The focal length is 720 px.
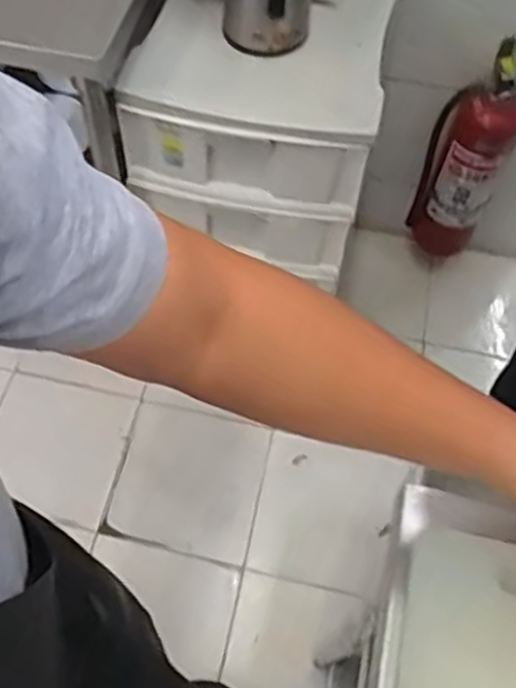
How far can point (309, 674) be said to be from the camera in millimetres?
1354

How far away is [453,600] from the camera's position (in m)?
0.678

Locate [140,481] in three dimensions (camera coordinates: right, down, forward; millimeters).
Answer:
(-246, 286, 1536)

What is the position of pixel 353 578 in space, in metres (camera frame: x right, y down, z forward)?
(0.185, 0.452, 1.437)

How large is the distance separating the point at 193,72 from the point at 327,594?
100.8cm

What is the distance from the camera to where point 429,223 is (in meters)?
1.684

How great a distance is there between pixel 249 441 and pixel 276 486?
0.366 feet

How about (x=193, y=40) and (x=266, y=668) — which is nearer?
(x=193, y=40)

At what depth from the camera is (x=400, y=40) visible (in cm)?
147.9

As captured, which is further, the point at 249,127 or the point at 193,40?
the point at 193,40

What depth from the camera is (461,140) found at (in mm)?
1418

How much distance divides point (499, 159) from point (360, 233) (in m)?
0.508

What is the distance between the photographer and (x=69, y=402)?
1.588 m

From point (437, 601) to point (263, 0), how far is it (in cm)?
87.7

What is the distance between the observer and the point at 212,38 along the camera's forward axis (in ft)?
3.985

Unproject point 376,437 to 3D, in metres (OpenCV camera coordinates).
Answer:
(0.078, 0.061, 0.484)

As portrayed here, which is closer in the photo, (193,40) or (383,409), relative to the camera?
(383,409)

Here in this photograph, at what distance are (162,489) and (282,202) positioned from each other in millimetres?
677

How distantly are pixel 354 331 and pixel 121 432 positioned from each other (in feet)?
3.926

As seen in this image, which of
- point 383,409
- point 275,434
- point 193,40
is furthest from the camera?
point 275,434

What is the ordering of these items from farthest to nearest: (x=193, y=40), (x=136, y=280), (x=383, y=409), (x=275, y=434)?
(x=275, y=434) → (x=193, y=40) → (x=383, y=409) → (x=136, y=280)

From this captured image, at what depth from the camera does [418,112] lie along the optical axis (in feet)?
5.124

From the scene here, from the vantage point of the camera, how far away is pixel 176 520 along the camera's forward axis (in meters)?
1.502
